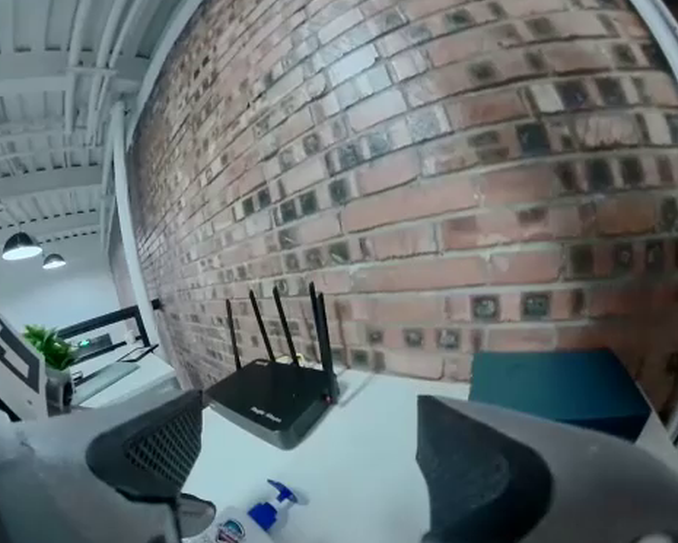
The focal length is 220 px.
[INFO] range offset the spot at 477,282 behind the spot at 304,441: 0.044 m
[INFO] range to the spot at 234,209: 0.605 m
[INFO] the spot at 381,375 depth estimate: 0.442 m
[INFO] the spot at 414,297 to the spot at 199,317 straight line: 0.979 m
[INFO] the spot at 414,297 depth value: 0.387 m
[INFO] the spot at 199,317 range from camera: 0.913 m
